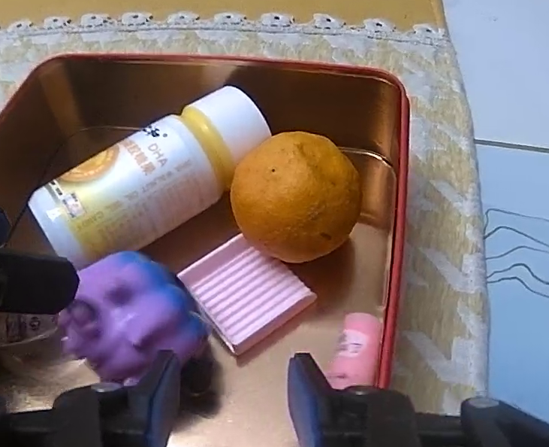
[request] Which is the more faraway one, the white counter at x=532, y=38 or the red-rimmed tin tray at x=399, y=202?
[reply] the white counter
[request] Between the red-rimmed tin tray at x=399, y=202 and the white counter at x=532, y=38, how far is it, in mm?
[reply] 255mm
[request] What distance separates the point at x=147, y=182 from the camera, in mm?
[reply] 222mm
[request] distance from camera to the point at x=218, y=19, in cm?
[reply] 37.9cm
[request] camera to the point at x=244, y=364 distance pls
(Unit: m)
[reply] 0.217m
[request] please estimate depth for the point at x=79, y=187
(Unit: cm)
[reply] 21.6cm
